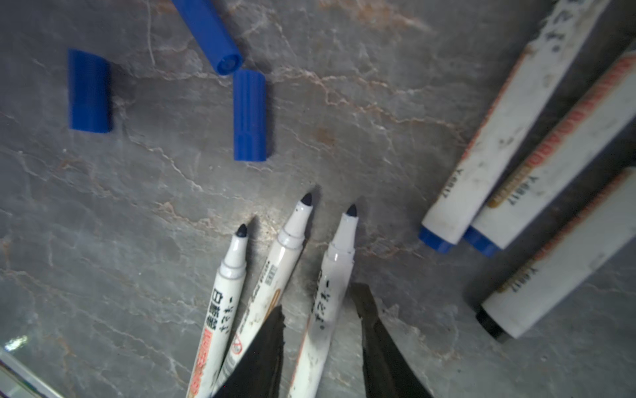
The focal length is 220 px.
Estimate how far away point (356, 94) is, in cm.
9.4
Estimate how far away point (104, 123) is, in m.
0.11
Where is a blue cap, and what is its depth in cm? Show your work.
Position in the image: (213, 46)
Opposite edges: (196, 40), (222, 24)
Size in pixels = sqrt((222 - 196)^2 + (40 - 24)^2) = 31 px
True size ≈ 1.3 cm
Depth = focal length * true size / size in pixels = 220 * 1.3 / 31 = 9.2 cm
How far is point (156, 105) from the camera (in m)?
0.11
